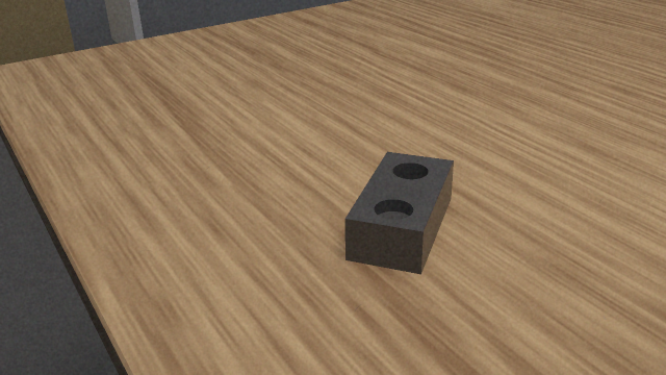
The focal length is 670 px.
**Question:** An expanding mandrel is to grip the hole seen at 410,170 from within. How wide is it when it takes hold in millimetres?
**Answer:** 24 mm.

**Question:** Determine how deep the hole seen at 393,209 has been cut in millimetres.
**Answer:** 9 mm.

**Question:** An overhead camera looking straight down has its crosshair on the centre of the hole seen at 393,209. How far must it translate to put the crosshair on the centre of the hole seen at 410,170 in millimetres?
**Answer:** 52 mm.

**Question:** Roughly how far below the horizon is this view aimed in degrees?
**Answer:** 29°.

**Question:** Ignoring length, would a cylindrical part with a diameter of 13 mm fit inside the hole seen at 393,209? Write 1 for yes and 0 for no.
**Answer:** 1

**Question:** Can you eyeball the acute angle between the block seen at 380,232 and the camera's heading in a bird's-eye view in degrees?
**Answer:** 20°.

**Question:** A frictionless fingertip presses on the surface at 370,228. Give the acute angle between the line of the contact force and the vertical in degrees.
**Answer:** 89°.

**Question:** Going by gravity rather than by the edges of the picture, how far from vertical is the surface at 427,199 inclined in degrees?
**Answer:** 90°.

